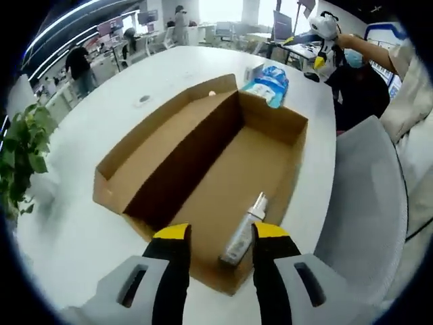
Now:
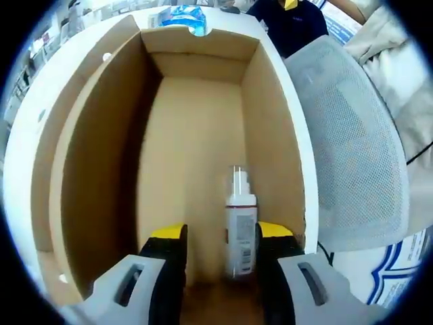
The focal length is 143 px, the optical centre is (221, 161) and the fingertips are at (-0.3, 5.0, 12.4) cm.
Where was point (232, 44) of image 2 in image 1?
[290, 118]
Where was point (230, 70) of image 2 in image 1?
[286, 134]
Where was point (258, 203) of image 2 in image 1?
[264, 219]
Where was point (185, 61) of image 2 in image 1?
[260, 120]
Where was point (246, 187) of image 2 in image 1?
[263, 207]
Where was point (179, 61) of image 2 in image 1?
[256, 118]
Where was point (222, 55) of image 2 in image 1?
[283, 124]
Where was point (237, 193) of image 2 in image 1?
[256, 207]
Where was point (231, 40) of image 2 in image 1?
[290, 116]
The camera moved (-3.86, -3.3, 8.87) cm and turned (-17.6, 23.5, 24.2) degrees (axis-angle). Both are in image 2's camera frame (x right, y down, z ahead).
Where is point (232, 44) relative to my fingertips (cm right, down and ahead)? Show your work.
Match in image 1: (290, 118)
Lens distortion: too large to triangulate
Depth ≈ 13.4 cm
Right of the camera ≈ 1.3 cm
Down from the camera ≈ -14.5 cm
From the fingertips = (right, down, depth) - fingertips = (1.3, -14.5, 13.4) - (-0.3, 5.0, 12.4) = (1.6, -19.5, 1.0) cm
Is that point where the fingertips would close? no
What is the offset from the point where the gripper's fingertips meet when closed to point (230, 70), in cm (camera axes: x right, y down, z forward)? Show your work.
Match in image 1: (286, 134)
Lens distortion: too large to triangulate
Depth ≈ 17.8 cm
Right of the camera ≈ 1.2 cm
Down from the camera ≈ -13.3 cm
From the fingertips = (right, down, depth) - fingertips = (1.2, -13.3, 17.8) - (-0.3, 5.0, 12.4) = (1.5, -18.3, 5.4) cm
Is that point where the fingertips would close? no
